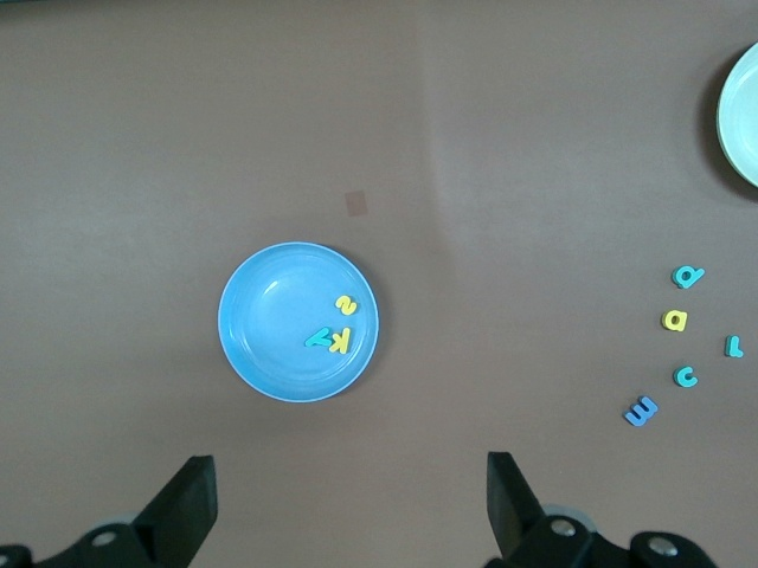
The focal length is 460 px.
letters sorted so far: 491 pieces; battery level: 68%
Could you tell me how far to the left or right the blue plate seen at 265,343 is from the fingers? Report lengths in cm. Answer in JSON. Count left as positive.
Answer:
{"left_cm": 13.9}
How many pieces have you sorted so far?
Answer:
491 pieces
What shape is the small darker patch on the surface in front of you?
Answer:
Square
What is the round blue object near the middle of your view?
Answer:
A plate
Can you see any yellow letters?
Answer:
Yes, there are some
